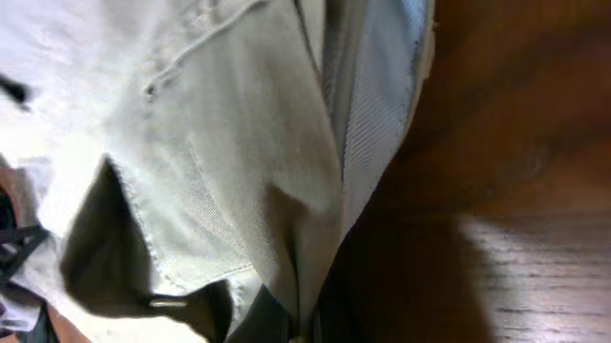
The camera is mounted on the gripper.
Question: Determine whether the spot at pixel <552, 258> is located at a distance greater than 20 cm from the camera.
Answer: No

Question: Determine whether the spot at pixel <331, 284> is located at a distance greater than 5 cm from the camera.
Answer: Yes

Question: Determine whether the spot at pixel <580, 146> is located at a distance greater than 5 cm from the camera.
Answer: Yes

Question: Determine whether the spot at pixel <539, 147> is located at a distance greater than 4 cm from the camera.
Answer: Yes

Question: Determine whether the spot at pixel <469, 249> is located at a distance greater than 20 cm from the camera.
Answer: No

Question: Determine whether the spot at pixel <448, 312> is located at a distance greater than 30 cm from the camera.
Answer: No

